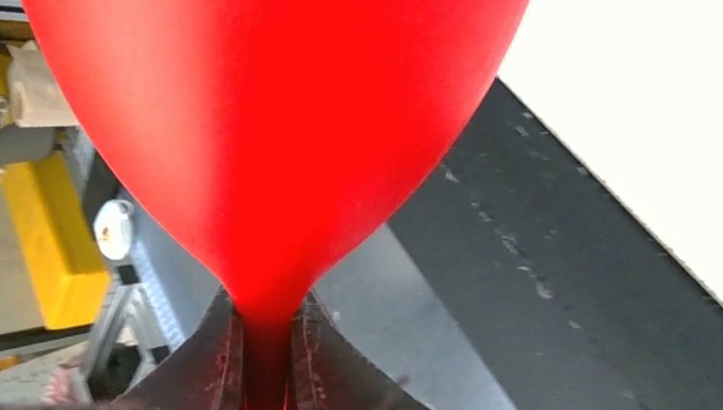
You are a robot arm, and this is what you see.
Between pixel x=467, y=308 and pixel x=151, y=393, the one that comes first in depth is pixel x=151, y=393.
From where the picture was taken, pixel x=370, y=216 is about 0.095 meters away.
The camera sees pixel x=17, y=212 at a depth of 2.485 meters.
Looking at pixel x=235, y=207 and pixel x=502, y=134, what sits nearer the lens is pixel x=235, y=207.
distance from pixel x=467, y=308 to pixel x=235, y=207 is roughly 0.336 meters
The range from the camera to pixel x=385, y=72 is 0.079 meters.
